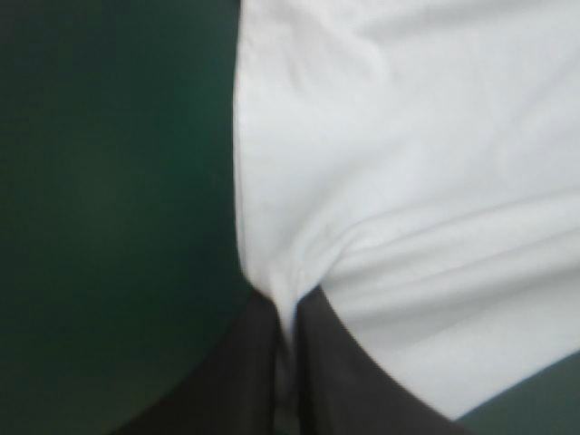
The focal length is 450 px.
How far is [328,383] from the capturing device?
7.2cm

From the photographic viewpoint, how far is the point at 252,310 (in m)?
0.098

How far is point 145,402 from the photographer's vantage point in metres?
0.240

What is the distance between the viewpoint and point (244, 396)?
0.222 feet

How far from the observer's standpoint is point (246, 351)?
82mm

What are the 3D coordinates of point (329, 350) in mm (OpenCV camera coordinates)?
(8, 29, 83)

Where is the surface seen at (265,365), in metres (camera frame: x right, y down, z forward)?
(-0.004, 0.030, 0.078)

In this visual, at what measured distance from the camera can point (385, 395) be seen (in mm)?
68

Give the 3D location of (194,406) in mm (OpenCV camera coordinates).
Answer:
(-13, 30, 65)

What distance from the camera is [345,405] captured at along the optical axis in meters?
0.065

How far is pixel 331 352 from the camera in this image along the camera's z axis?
0.269 ft

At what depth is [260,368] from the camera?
3.02 inches
